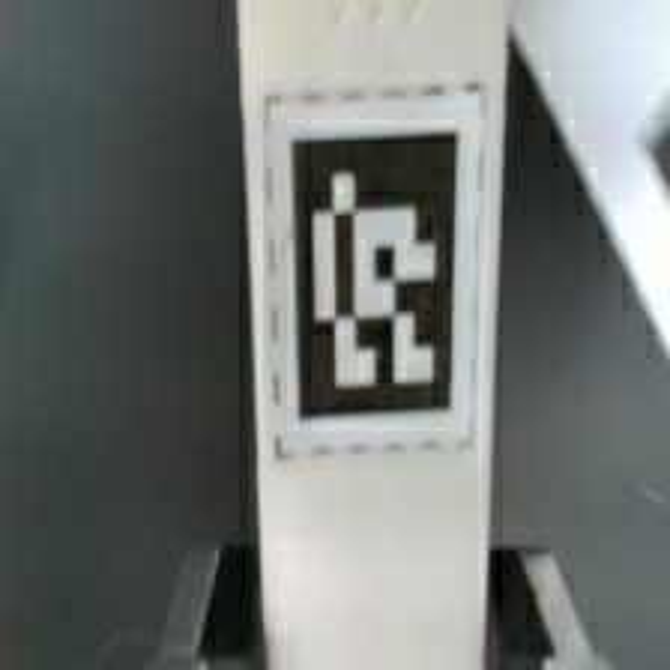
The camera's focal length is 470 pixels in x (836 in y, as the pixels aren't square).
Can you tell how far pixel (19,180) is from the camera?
Approx. 13.0cm
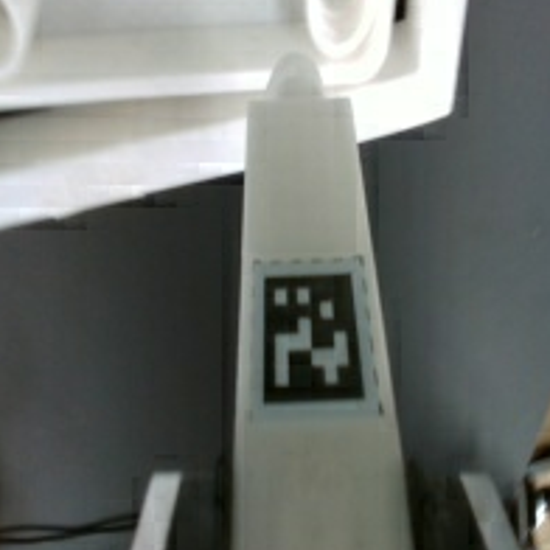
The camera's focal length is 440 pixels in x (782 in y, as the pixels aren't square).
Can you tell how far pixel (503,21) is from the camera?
Approx. 25.0cm
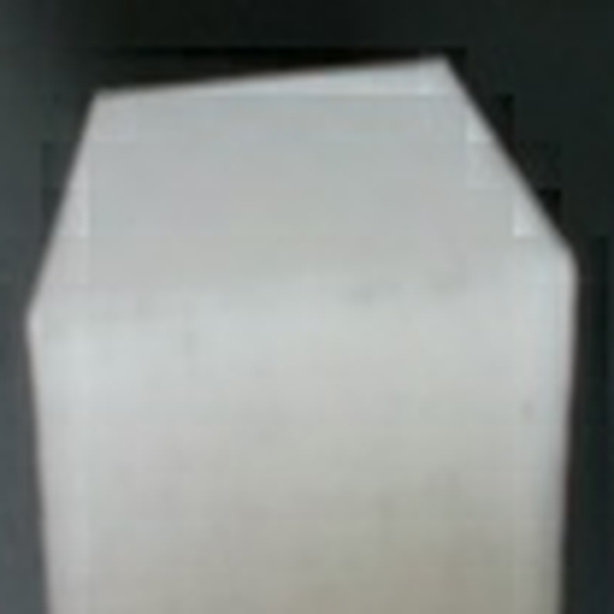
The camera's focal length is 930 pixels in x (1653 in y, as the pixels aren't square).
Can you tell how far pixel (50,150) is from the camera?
Approx. 10.4cm
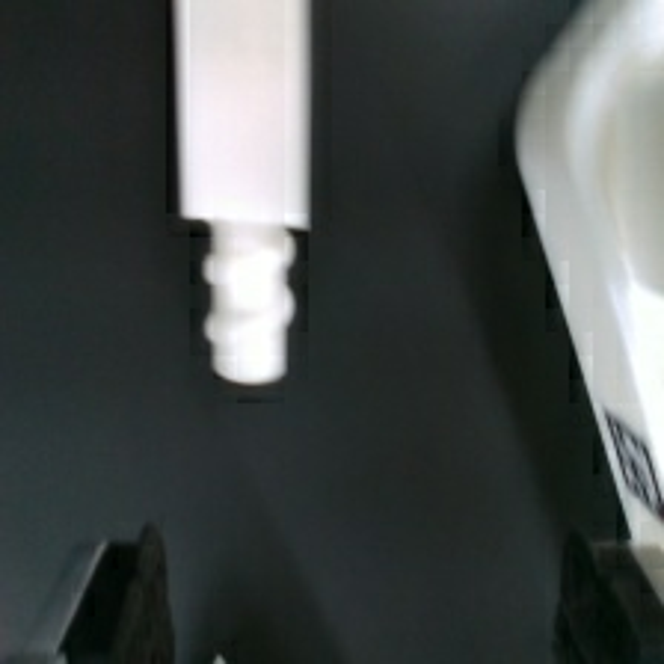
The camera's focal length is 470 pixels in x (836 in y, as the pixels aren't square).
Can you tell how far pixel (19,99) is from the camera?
Approx. 13.7cm
